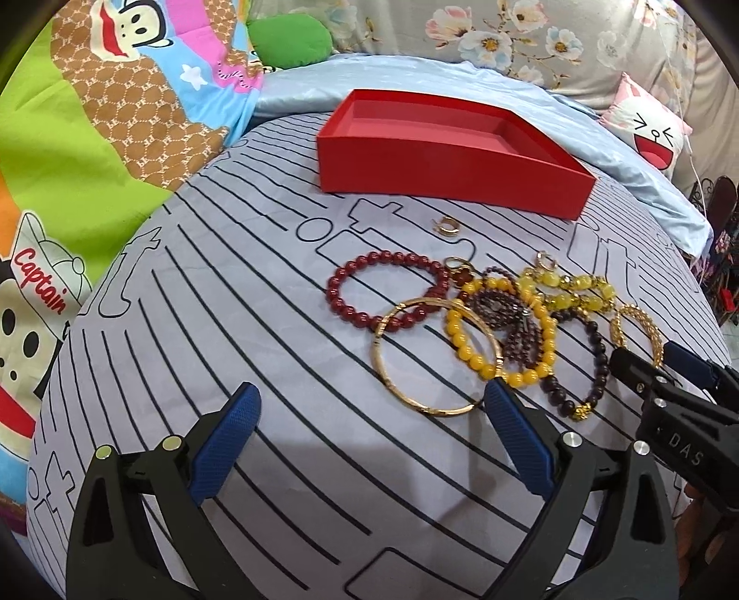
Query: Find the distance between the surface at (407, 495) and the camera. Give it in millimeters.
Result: 92
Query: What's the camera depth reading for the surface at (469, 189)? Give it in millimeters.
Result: 203
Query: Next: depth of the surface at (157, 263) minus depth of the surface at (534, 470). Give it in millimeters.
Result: 103
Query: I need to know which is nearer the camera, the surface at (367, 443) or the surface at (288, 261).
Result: surface at (367, 443)
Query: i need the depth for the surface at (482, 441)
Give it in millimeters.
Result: 106
